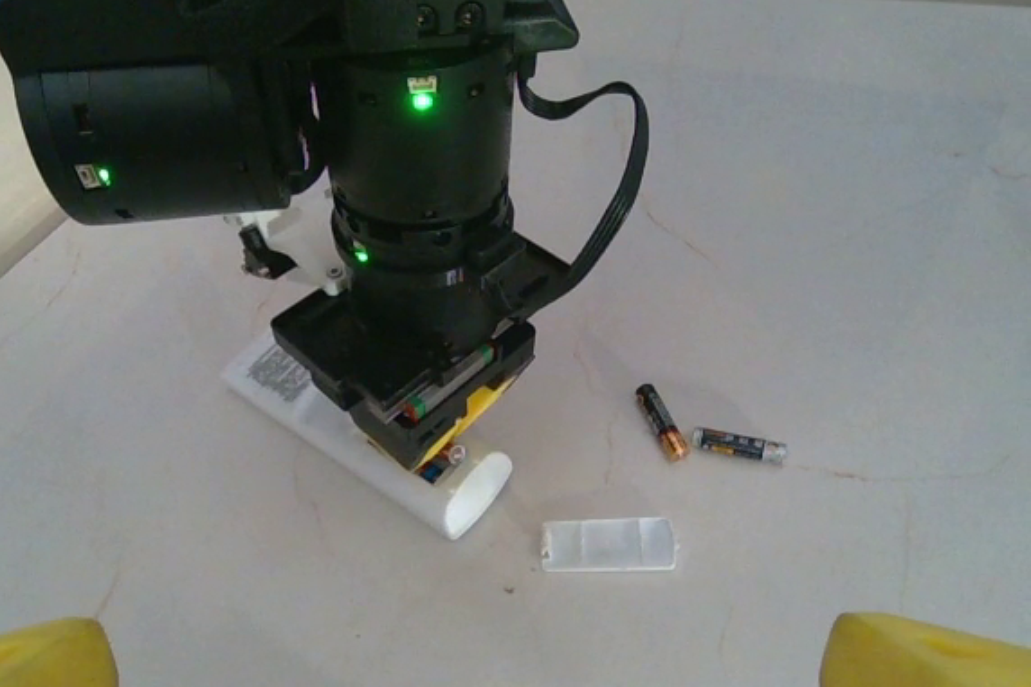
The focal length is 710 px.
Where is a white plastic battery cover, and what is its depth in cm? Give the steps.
Position in the image: (595, 543)
Endpoints: (543, 544), (675, 544)
Span in the image = 675 - 543 = 132 px
True span ≈ 5.9 cm
Distance from the camera = focal length · true span / span in the image = 710 · 5.9 / 132 = 31.7 cm
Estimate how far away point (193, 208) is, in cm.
19.5
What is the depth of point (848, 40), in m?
0.518
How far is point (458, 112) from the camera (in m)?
0.183
